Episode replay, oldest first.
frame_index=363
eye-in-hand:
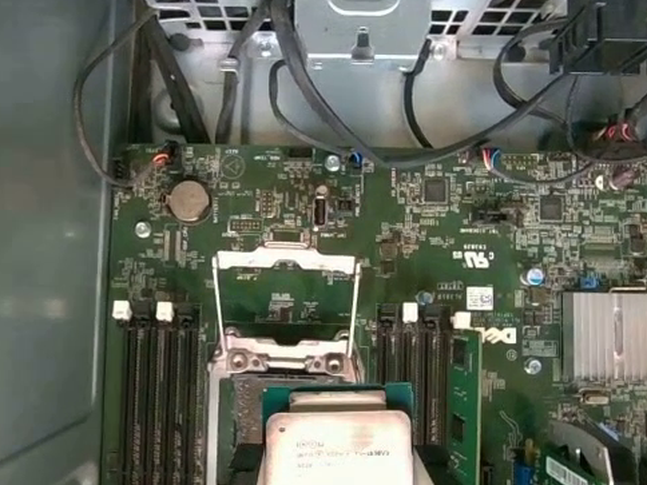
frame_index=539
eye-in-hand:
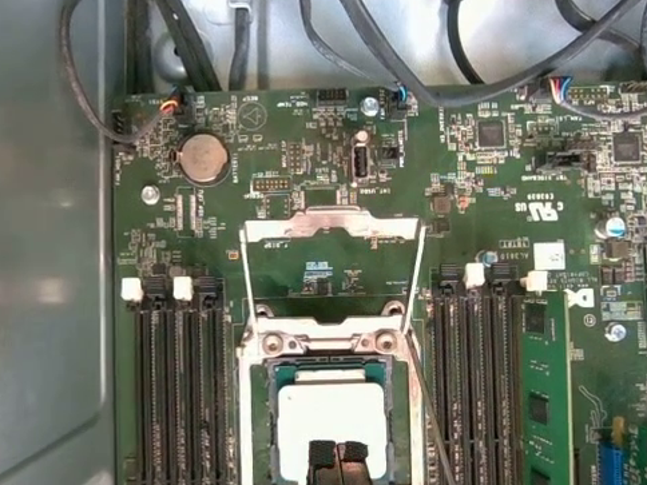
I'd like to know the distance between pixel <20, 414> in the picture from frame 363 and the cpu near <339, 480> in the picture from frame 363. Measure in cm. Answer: About 12.1 cm apart.
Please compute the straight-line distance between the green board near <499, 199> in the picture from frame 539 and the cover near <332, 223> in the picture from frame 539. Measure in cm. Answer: The distance is about 7.2 cm.
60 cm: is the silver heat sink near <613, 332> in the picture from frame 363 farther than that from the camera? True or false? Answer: false
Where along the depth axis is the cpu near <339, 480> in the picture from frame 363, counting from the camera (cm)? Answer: The cpu near <339, 480> in the picture from frame 363 sits about 15.0 cm away.
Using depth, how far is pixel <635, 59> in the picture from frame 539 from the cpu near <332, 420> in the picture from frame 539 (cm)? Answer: Just about 20.4 cm.
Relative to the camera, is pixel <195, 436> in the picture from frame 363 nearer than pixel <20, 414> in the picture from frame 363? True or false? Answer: false
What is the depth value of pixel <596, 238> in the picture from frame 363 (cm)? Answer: 26.6 cm or so.
